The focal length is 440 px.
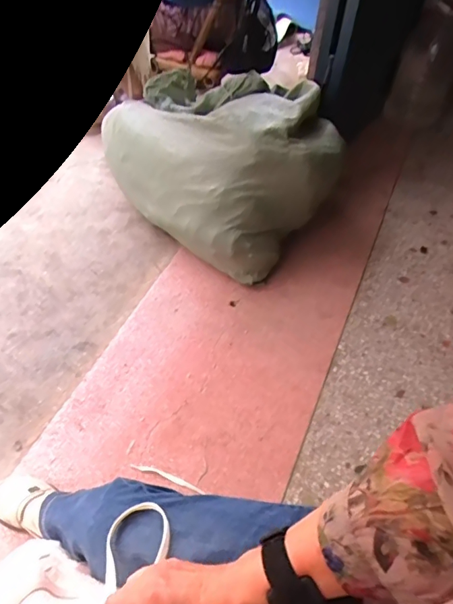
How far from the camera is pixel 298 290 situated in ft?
4.024

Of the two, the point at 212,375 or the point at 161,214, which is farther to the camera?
the point at 161,214

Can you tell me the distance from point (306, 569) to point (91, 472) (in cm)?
68.5

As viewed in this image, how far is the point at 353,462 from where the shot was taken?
3.053ft

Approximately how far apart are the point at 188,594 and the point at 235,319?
32.31 inches

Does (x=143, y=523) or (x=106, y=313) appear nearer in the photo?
(x=143, y=523)

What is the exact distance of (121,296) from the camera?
1188 mm

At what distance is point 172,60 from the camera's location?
1532 millimetres

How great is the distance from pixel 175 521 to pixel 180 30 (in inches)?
59.52

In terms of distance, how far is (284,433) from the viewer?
968 millimetres

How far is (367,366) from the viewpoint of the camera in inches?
42.18

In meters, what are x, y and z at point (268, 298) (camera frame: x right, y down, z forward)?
(0.111, -0.008, 1.174)

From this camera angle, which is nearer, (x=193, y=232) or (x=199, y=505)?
(x=199, y=505)

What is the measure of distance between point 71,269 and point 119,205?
298 mm

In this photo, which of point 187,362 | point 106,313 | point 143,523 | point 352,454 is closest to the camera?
point 143,523

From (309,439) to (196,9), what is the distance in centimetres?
135.9

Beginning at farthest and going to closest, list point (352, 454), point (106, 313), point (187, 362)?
point (106, 313) → point (187, 362) → point (352, 454)

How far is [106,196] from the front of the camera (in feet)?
4.892

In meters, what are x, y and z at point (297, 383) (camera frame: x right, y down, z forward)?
(0.168, 0.192, 1.051)

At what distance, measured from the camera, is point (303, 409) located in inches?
39.80

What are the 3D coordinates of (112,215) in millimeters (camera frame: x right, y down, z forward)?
(-366, -279, 1434)

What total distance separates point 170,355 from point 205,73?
0.997 m

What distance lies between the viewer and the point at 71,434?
93.6 cm
